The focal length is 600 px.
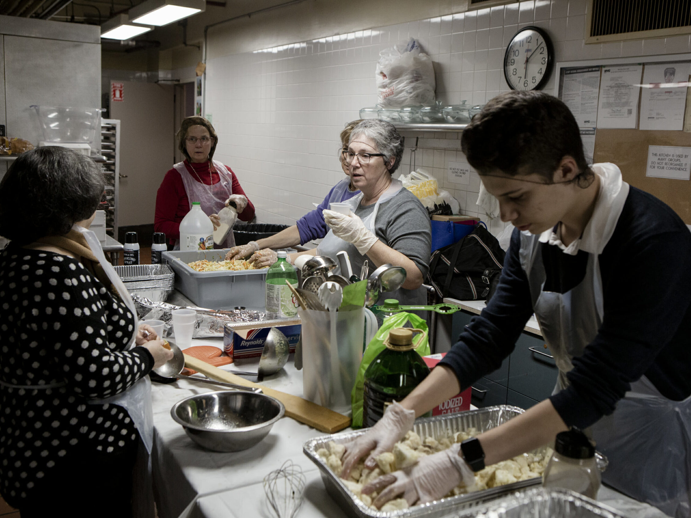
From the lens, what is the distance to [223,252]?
3.23 m

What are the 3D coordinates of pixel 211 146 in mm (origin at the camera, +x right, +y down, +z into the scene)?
(-1028, -866, 4621)

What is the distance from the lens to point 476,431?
1.48 m

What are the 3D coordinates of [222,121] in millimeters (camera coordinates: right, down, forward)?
(-1679, -1886, 8240)

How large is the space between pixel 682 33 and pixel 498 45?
124cm

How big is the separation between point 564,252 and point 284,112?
18.3 ft

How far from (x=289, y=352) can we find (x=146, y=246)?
8.75 m

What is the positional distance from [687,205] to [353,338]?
91.2 inches

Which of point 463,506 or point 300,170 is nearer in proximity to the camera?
point 463,506

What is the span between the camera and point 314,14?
6014mm

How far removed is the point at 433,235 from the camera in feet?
13.3

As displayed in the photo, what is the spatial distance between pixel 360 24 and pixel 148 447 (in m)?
4.55

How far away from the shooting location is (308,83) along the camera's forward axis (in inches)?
243

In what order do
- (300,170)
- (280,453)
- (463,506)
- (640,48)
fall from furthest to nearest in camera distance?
(300,170) → (640,48) → (280,453) → (463,506)

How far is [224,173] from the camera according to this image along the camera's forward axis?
480cm

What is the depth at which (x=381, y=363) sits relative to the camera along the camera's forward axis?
1.49m

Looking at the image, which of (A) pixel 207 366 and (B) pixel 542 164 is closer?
(B) pixel 542 164

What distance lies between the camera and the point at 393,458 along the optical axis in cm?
124

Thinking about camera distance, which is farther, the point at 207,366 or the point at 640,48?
the point at 640,48

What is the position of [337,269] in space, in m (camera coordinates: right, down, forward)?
(-0.03, 0.04, 2.31)

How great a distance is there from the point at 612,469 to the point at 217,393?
1.10 m

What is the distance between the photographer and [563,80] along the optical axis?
364cm

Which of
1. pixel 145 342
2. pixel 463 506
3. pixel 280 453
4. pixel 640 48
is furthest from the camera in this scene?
pixel 640 48
